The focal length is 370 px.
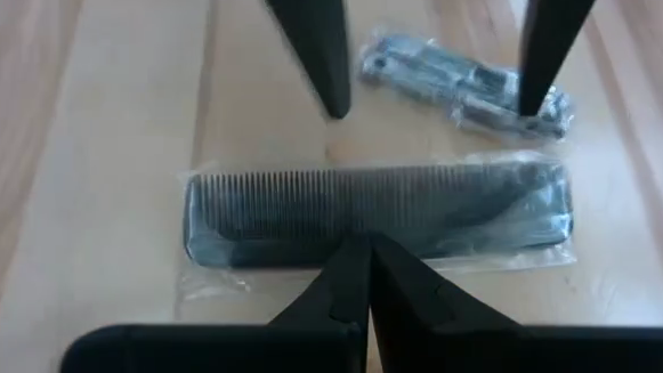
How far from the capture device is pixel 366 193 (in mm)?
120

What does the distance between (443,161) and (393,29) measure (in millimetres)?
60

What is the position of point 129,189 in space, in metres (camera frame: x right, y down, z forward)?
(-0.062, 0.001, 0.114)

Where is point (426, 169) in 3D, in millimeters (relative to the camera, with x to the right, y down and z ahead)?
(33, -6, 127)

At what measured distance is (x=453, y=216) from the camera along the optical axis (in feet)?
0.40

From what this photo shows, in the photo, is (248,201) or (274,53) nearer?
(248,201)

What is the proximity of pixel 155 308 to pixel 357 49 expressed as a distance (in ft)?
0.37

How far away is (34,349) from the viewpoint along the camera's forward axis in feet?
0.32

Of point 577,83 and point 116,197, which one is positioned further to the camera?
point 577,83

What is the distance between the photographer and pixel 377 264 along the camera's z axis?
86mm

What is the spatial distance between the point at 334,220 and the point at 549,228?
7.5cm

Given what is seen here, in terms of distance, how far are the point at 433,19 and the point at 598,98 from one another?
0.257ft

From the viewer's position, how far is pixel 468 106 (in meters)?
0.14

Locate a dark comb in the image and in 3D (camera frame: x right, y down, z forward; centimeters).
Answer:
[381, 207], at (1.6, 0.7, 12.0)

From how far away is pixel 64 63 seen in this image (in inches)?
4.88

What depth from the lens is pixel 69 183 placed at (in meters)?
0.11

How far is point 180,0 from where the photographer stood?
0.457ft

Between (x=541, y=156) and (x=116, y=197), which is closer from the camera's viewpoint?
(x=116, y=197)
